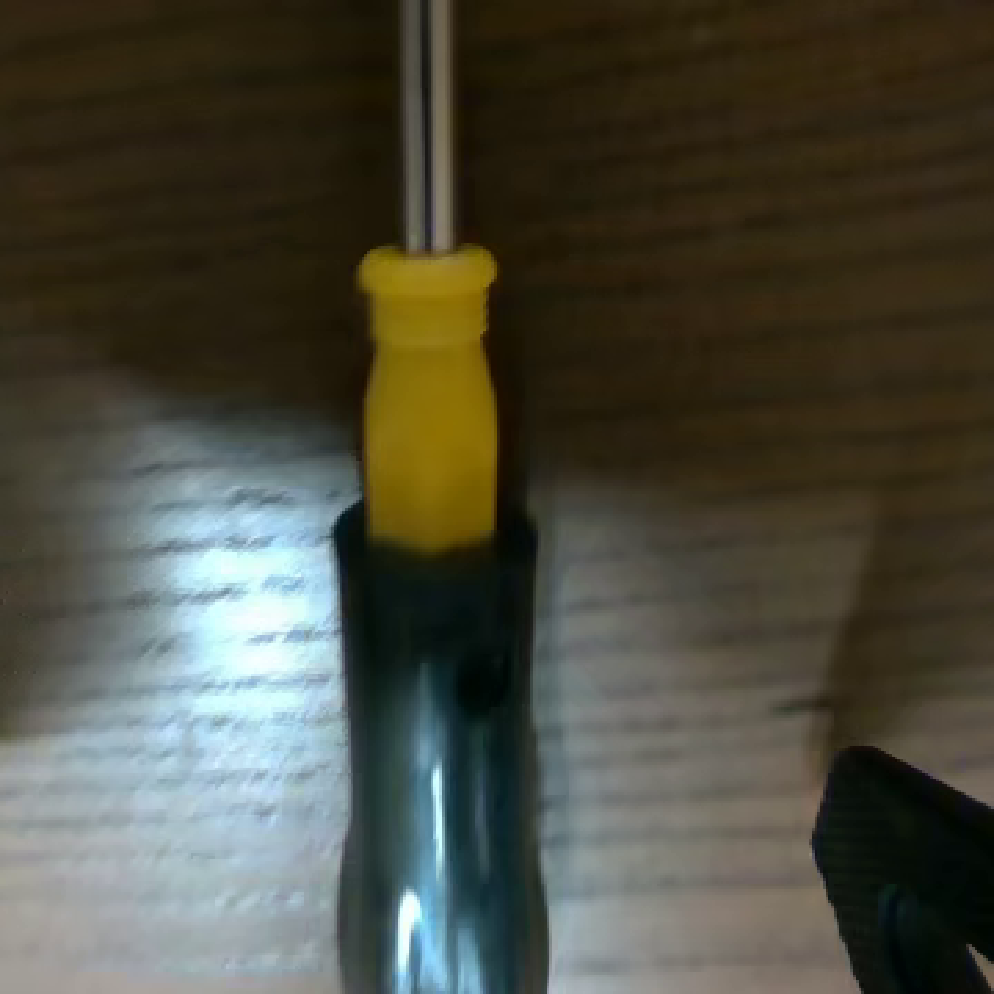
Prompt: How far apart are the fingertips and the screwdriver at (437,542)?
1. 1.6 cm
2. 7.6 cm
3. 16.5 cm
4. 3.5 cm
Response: 4. 3.5 cm

